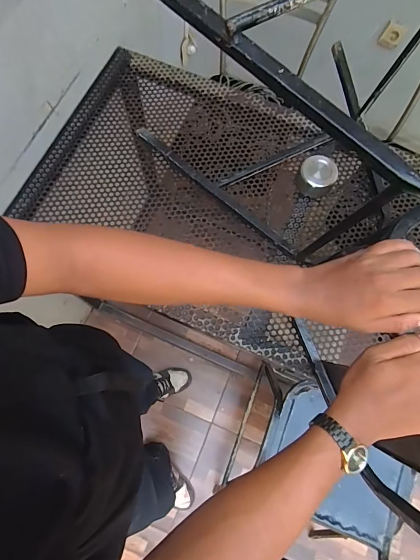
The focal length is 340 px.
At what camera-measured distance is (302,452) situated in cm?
32.0

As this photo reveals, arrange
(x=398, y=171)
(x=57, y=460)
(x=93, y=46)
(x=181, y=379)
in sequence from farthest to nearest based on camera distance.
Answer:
(x=181, y=379) > (x=93, y=46) > (x=398, y=171) > (x=57, y=460)

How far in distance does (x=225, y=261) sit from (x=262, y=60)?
9.46 inches

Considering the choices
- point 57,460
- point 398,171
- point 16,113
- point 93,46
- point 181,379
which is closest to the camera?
point 57,460

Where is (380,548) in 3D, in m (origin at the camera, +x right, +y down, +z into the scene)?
(0.405, 0.639, 0.816)

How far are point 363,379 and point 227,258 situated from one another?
0.18 m

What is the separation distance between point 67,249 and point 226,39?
292 mm

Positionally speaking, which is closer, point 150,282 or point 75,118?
point 150,282

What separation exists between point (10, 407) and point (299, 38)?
1.31m

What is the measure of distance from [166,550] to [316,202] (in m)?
0.70

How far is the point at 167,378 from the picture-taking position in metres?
1.32

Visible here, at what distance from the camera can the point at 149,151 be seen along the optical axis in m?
0.80

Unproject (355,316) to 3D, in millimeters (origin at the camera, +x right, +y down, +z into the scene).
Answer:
(147, 37, 347)

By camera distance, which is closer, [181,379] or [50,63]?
[50,63]

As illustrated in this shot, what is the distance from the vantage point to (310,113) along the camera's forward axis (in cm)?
38.3

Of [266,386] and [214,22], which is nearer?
[214,22]

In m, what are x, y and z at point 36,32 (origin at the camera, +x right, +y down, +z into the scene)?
(-0.329, -0.469, 0.650)

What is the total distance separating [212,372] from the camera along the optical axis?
4.522 ft

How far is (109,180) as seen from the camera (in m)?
0.78

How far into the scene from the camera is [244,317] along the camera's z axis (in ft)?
2.29

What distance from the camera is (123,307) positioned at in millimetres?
1387

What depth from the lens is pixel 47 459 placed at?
0.29 meters

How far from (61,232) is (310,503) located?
321 mm
